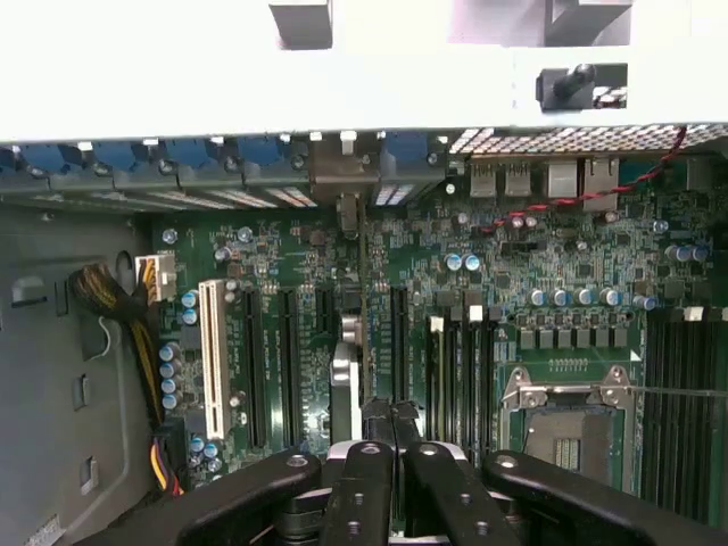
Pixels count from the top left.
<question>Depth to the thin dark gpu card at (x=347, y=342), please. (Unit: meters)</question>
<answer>0.195</answer>
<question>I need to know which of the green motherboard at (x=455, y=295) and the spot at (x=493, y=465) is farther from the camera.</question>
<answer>green motherboard at (x=455, y=295)</answer>
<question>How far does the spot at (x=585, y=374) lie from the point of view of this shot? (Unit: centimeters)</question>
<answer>25.3</answer>
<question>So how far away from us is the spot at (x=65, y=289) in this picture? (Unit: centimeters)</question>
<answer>18.7</answer>
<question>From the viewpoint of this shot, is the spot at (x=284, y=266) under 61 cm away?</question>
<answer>yes</answer>
